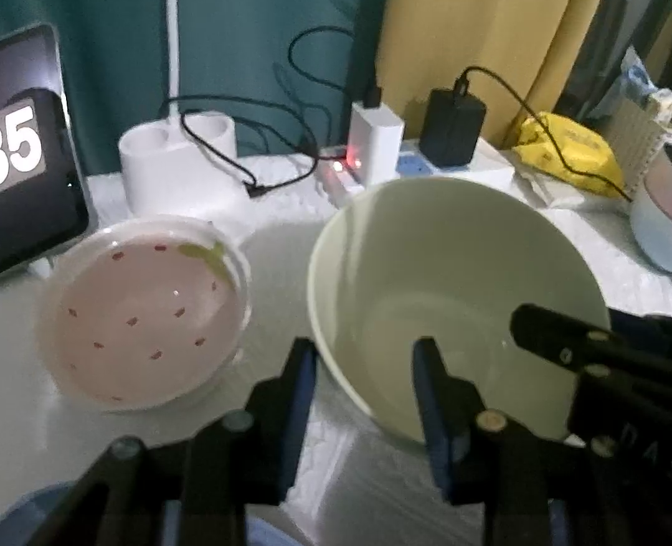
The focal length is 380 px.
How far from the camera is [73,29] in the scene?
0.699ft

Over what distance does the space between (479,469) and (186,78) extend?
31.0 cm

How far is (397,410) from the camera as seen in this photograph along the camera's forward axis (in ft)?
0.51

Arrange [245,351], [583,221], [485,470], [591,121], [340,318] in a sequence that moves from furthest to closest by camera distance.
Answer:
[591,121]
[583,221]
[245,351]
[340,318]
[485,470]

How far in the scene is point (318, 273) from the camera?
0.13 m

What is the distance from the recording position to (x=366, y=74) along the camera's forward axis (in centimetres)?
33.8

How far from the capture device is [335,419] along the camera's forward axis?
0.20 meters

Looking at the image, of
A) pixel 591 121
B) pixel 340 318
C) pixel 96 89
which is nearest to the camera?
pixel 340 318

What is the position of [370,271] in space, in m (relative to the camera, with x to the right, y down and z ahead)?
(0.016, -0.001, 0.176)

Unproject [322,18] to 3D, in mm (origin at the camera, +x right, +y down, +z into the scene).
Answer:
(-15, -222, 282)

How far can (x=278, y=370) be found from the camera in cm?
21.5

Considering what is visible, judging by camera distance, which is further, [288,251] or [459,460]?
[288,251]

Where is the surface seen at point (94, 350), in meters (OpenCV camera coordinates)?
(-0.142, 0.047, 0.189)

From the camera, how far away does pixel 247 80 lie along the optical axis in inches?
11.38

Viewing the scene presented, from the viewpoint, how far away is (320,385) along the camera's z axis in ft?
0.69

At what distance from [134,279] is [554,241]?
0.758 ft

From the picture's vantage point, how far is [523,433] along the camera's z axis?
6.9 centimetres

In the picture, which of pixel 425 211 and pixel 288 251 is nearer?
pixel 425 211

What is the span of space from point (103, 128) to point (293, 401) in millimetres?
331

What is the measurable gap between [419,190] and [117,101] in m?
0.28

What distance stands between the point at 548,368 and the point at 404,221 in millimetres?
93

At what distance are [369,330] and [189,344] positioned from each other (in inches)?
4.31

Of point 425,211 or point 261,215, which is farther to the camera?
point 261,215
